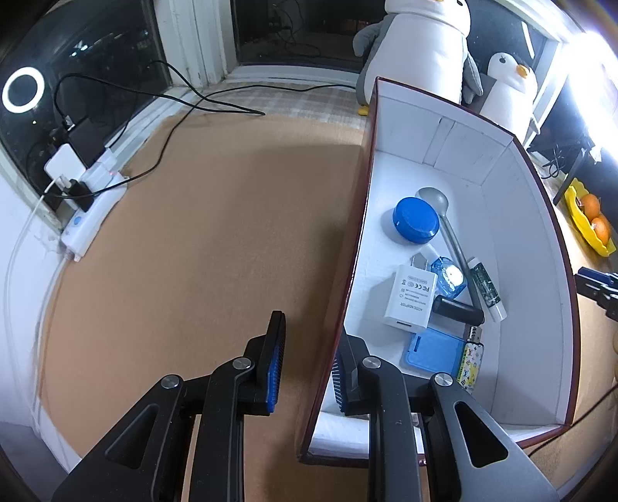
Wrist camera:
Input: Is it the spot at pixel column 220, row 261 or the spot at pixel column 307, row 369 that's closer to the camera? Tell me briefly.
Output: the spot at pixel column 307, row 369
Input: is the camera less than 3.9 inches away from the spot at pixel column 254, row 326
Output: no
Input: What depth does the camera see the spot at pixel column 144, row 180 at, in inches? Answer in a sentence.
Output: Its depth is about 10.0 inches.
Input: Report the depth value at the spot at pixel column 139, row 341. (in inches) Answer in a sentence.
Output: It's about 6.5 inches away.
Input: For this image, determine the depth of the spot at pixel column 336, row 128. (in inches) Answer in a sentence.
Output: Its depth is about 11.7 inches.
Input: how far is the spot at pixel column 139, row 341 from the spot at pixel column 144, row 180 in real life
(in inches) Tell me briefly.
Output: Roughly 8.3 inches in a straight line.
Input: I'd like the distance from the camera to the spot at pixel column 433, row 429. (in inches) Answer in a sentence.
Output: The spot at pixel column 433, row 429 sits about 1.9 inches away.
